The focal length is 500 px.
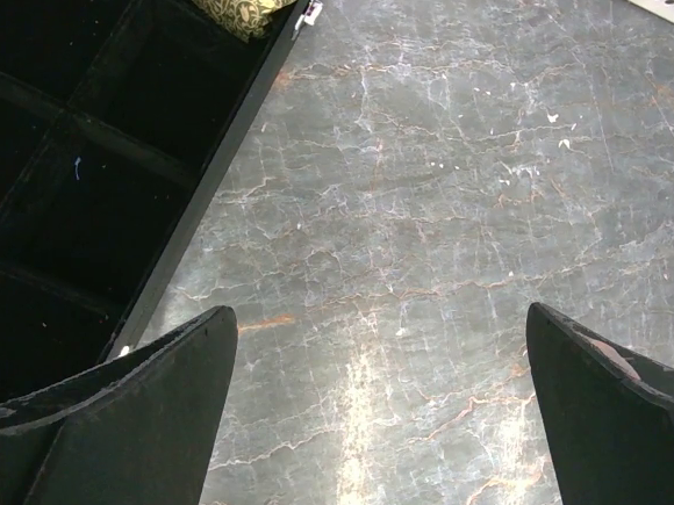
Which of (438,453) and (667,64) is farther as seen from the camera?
(667,64)

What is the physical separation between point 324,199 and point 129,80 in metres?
0.14

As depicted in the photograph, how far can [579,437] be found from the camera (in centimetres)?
10.3

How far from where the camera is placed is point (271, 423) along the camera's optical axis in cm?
34.2

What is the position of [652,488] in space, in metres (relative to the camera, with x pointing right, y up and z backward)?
(0.050, -0.037, -0.074)

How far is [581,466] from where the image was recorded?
102 millimetres

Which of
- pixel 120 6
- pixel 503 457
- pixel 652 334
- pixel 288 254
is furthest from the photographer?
pixel 652 334

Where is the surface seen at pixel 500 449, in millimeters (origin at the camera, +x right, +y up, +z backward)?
(128, -155, -383)

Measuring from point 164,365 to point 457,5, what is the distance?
394 mm

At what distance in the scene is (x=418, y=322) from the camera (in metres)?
0.37

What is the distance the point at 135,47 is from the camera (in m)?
0.31

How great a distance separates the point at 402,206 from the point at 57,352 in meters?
0.24

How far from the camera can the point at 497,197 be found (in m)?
0.40

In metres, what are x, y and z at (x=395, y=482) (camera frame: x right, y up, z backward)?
(0.043, -0.167, -0.361)

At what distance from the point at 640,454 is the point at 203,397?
0.09 m

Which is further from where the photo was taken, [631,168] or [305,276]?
[631,168]

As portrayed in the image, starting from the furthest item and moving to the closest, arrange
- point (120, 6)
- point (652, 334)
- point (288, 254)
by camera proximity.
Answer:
1. point (652, 334)
2. point (288, 254)
3. point (120, 6)

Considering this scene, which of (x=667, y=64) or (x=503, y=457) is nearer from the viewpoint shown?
(x=503, y=457)

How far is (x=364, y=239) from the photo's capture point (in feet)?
1.20

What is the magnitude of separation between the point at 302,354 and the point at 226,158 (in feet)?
0.46

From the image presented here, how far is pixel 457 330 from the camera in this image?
1.247ft

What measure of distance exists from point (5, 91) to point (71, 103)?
0.104 ft

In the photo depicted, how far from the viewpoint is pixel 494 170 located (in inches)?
15.64
